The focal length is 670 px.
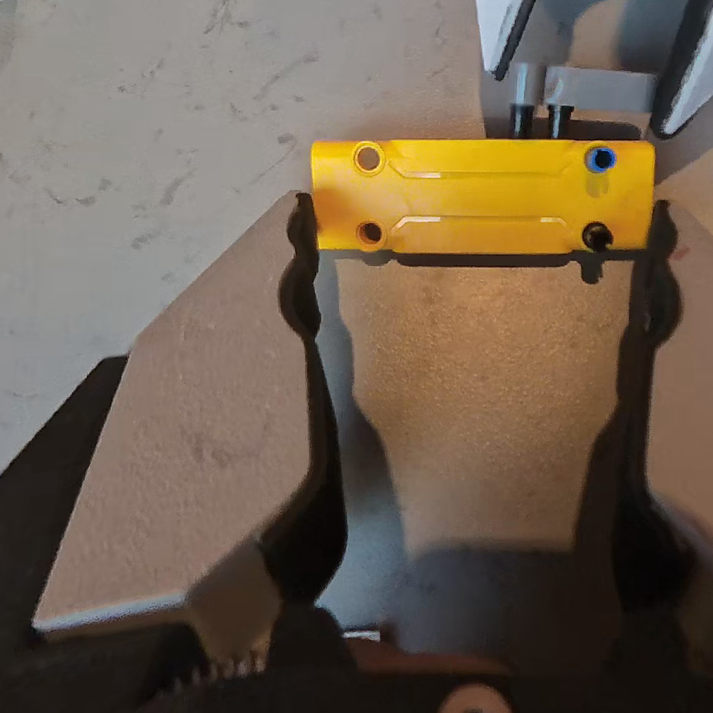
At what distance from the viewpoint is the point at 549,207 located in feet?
0.434

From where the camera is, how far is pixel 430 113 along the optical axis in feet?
0.499

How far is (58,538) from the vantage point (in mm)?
78

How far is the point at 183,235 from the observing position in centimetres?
16.1

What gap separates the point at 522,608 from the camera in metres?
0.138

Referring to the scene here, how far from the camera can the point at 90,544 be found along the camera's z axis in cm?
7.7

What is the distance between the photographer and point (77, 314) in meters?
0.163

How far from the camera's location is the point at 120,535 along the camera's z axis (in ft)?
0.252
